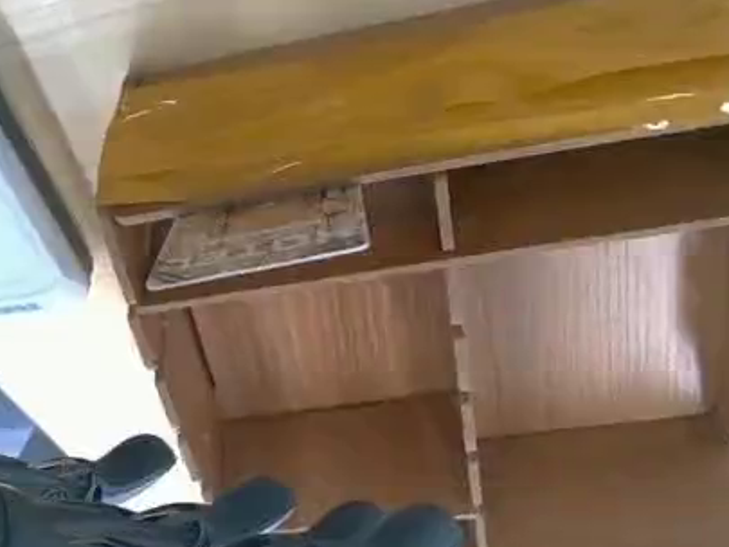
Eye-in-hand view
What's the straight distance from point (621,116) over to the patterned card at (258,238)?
10.0cm
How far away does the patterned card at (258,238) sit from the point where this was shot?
19.9cm
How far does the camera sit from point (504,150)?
21.8cm
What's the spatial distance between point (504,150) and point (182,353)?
13.8cm
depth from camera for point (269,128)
23.5cm
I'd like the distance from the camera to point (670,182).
23.9cm
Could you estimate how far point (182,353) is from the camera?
28.3cm
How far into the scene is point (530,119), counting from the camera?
21.8cm
